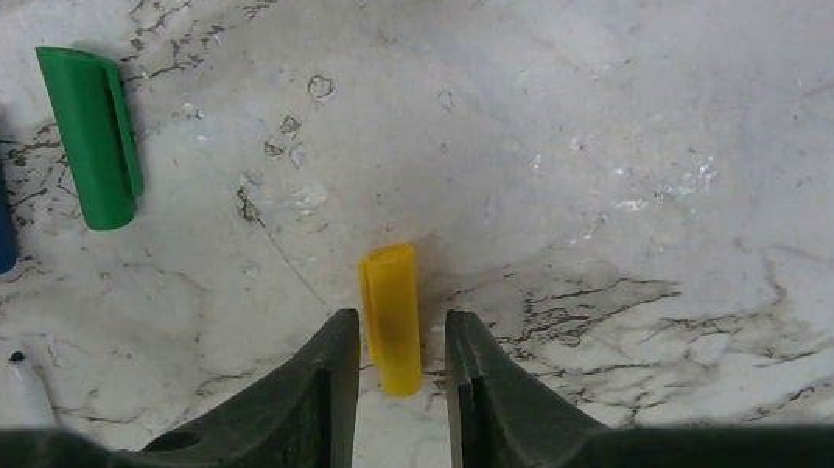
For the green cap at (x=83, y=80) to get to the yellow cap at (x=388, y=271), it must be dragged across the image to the right.
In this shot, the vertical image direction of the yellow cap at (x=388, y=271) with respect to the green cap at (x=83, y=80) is down.
